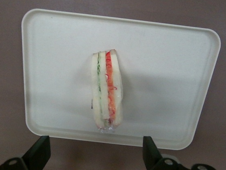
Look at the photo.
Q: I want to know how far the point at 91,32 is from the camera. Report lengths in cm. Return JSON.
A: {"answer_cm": 30.5}
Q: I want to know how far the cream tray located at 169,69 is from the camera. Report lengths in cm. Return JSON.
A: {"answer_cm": 32.3}
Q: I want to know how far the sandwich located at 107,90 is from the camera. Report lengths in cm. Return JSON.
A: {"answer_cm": 26.7}
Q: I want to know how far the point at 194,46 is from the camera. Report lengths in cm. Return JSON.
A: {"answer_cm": 31.1}
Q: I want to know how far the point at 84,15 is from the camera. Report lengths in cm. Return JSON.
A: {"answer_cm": 29.0}
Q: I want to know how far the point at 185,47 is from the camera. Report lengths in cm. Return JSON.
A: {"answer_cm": 31.2}
